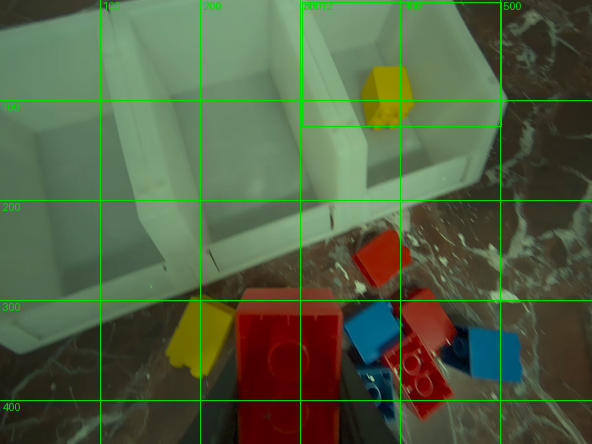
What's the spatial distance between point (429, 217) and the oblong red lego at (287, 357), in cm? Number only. 21.5
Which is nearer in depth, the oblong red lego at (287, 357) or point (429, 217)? oblong red lego at (287, 357)
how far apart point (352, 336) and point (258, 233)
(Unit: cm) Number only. 10.7
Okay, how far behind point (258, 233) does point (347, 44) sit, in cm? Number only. 8.2
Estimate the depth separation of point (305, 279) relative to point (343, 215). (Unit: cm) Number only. 3.1
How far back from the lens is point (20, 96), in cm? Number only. 18.2
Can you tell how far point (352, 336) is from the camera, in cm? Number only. 19.8
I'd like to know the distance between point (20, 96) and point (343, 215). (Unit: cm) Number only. 25.7
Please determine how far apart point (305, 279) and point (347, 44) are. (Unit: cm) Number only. 22.5
